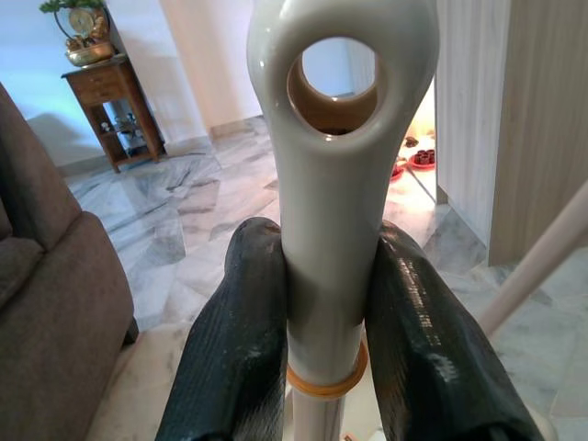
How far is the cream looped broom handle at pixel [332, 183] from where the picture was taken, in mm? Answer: 65 millimetres from the camera.
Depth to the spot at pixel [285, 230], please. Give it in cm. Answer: 8.1 centimetres from the camera.
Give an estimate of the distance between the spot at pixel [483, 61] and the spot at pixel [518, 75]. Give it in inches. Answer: Straight line: 4.7 inches.
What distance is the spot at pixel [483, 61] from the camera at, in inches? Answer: Looks like 35.4 inches.
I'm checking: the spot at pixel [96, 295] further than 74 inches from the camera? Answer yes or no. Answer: no
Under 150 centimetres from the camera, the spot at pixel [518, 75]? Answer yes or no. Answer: yes
